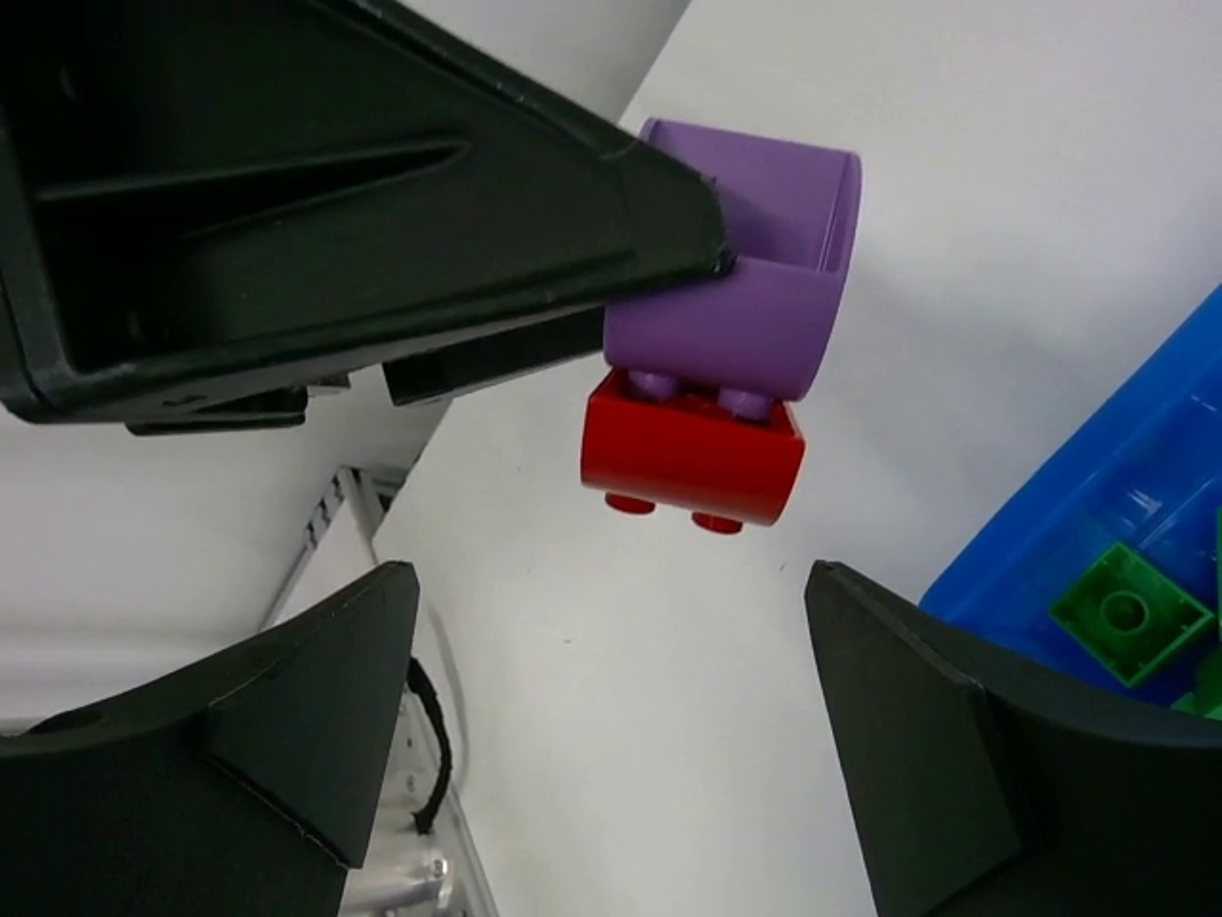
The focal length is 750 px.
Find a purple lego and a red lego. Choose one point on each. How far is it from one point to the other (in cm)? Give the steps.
Purple lego: at (749, 333), depth ≈ 10.5 cm
Red lego: at (676, 449), depth ≈ 11.2 cm
Difference across the image ≈ 1.9 cm
Depth difference = 11.2 - 10.5 = 0.7 cm
Straight-line distance = √(difference across the image² + depth difference²) = √(1.9² + 0.7²) = 2.0 cm
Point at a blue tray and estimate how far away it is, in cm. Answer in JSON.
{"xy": [1156, 438], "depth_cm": 18.6}
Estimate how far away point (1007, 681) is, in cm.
8.5
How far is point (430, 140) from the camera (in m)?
0.09
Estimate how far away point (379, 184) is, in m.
0.10
